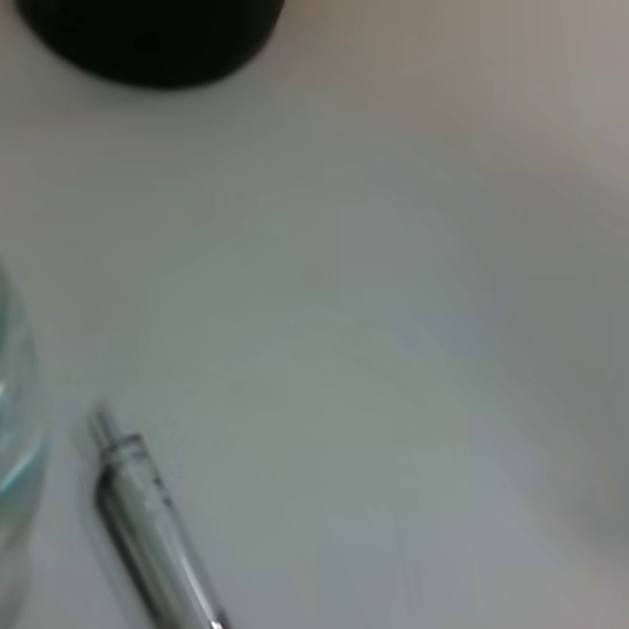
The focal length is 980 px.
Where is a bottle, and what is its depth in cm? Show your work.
Location: (158, 44)
Edges: (47, 44), (264, 44)
Apparent span = 264 - 47 = 217 px
Physical span ≈ 6.0 cm
Depth = focal length · physical span / apparent span = 980 · 6.0 / 217 = 27.1 cm
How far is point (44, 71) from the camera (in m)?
0.274
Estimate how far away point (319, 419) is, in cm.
24.4
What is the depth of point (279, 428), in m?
0.241
